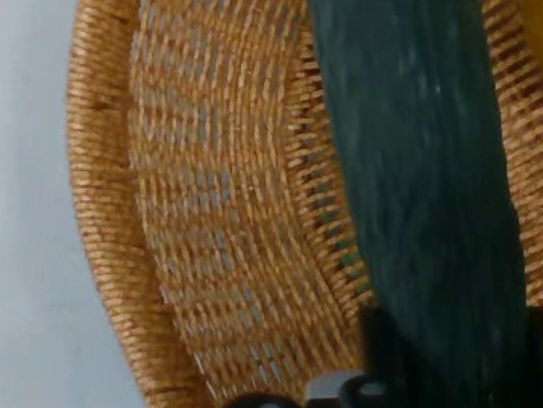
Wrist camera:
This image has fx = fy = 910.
**Question:** From this vantage point, how far off is the spot at pixel column 23, row 331 (centimetres)?
**Answer:** 36.1 cm

**Question:** Is there a cucumber in view?
**Answer:** yes

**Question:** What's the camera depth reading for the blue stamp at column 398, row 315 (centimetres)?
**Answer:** not visible

**Question:** What's the depth to the spot at pixel column 228, row 97 (centimetres)?
**Answer:** 30.8 cm

